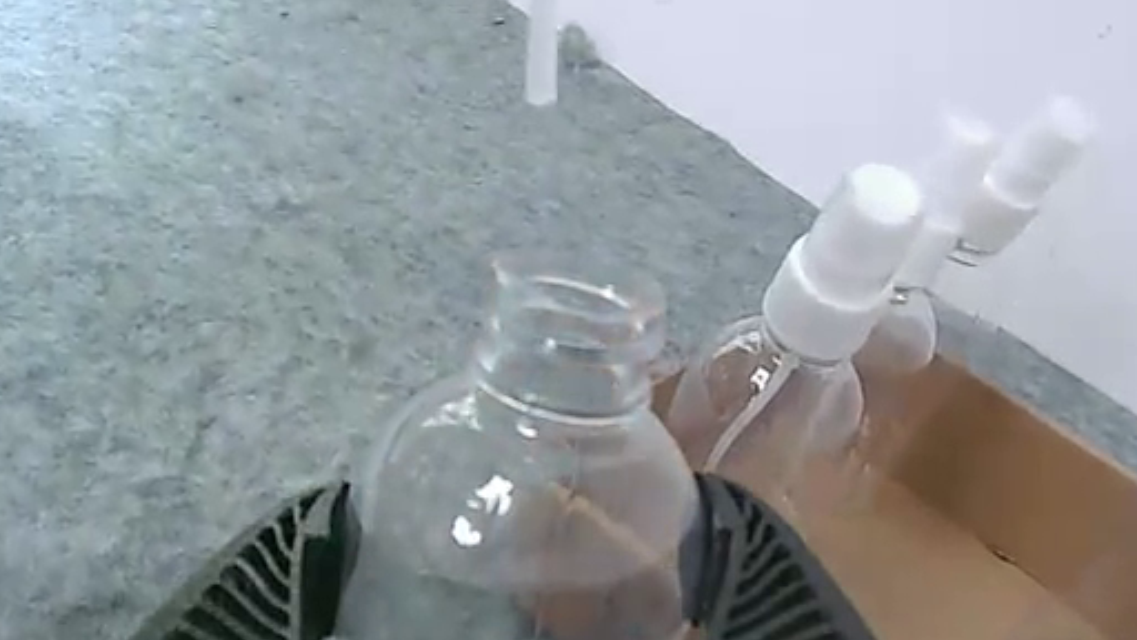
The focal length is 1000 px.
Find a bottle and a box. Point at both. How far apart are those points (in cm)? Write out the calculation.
Bottle: at (525, 503), depth ≈ 11.3 cm
Box: at (993, 512), depth ≈ 32.2 cm
Difference across the image ≈ 15.3 cm
Depth difference = 32.2 − 11.3 = 20.9 cm
Distance = √(difference across the image² + depth difference²) = √(15.3² + 20.9²) = 25.9 cm
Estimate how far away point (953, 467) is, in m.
0.33
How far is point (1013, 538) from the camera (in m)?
0.32
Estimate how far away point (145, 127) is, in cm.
38.5
